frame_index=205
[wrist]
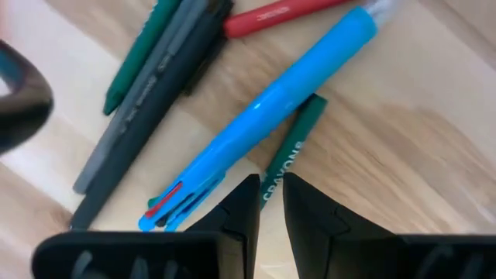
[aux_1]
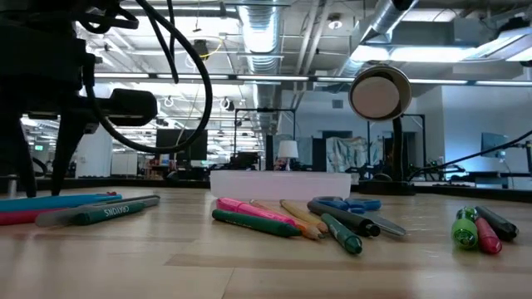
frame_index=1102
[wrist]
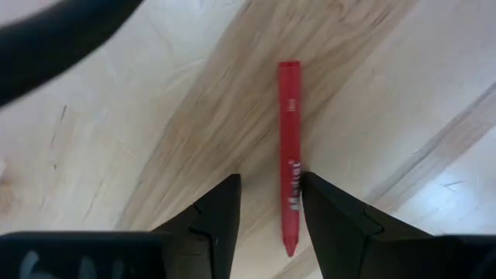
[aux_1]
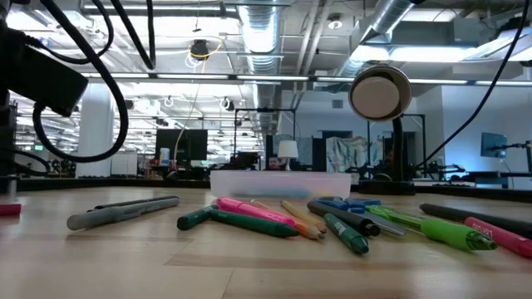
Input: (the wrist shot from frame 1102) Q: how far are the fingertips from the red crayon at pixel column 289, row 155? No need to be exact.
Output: approximately 18 millimetres
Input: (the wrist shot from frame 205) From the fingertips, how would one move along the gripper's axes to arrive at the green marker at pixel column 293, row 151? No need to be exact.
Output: right by 9 millimetres, then up by 14 millimetres, then forward by 5 millimetres
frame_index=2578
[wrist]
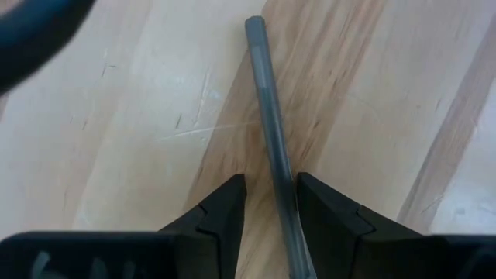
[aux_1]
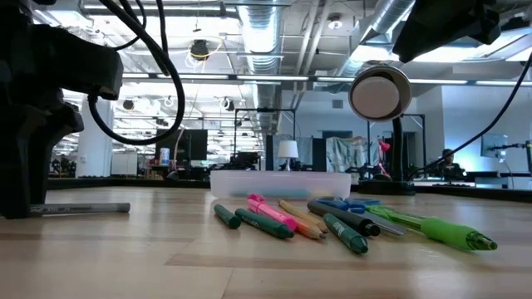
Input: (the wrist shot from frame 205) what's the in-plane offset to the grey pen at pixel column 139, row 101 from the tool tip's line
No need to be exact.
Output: left by 59 millimetres, then up by 34 millimetres
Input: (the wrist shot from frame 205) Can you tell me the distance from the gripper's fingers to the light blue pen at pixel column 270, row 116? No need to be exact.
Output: approximately 31 millimetres
